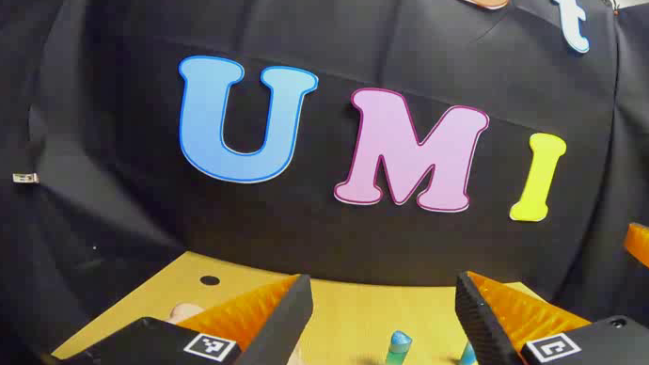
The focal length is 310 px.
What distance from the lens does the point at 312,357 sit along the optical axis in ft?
1.805

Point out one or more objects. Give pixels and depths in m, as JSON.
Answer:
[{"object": "wooden table", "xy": [368, 322], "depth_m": 0.700}, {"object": "blue cap", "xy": [401, 339], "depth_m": 0.461}]

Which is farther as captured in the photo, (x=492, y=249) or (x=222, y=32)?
(x=492, y=249)

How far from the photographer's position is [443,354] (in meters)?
0.555

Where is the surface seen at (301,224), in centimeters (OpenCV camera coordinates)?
(-6.3, 12.4, 78.9)

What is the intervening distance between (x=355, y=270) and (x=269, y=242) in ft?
0.838

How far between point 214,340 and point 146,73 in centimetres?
80.2

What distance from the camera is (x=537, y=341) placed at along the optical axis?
0.211ft

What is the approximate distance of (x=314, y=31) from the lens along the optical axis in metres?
0.642

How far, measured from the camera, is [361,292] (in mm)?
844

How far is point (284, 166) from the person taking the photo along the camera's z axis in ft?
2.361

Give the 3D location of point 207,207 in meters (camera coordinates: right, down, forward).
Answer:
(-0.324, 0.085, 0.794)

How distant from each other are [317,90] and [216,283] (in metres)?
0.651

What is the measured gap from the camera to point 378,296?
0.820m

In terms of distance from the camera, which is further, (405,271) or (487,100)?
(405,271)

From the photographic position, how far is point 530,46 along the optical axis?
0.641 metres

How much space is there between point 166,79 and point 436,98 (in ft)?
2.259
